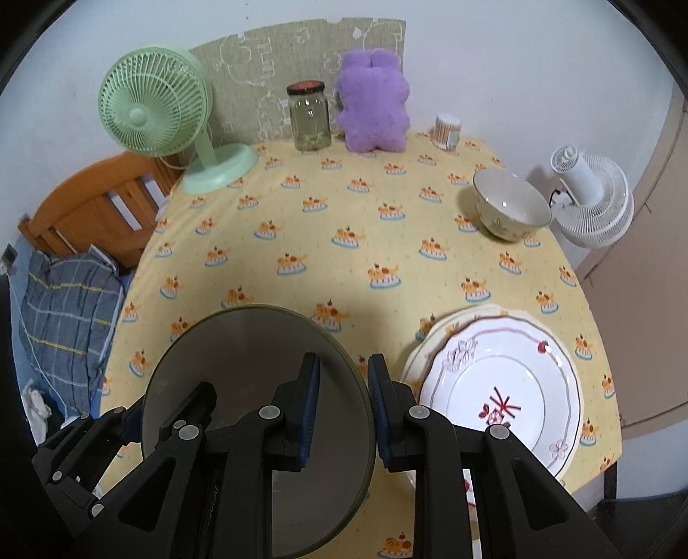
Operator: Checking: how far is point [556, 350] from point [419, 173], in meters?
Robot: 0.364 meters
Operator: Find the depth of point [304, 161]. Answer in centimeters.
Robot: 45.8 centimeters
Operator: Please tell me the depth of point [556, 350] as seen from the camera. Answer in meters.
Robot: 0.199 meters
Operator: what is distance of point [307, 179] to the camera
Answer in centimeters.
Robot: 42.6 centimeters
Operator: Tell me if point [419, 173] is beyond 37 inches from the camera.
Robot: no
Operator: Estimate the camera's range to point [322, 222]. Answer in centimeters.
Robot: 36.9 centimeters
